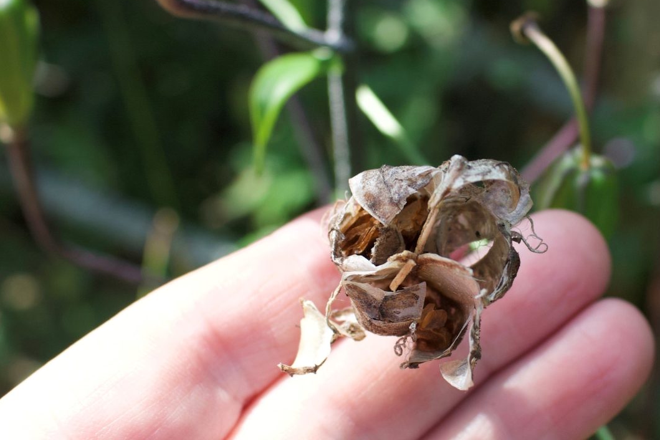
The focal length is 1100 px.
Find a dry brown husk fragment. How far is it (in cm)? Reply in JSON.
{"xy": [420, 260], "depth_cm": 20.8}
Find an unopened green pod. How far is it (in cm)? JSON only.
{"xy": [583, 189], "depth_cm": 24.1}
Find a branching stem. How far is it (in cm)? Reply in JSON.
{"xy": [566, 76], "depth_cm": 23.7}
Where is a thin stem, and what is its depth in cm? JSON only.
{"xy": [40, 220], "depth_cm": 27.4}
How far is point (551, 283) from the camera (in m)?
0.237
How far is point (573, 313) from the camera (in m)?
0.242
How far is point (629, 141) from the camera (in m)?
0.345
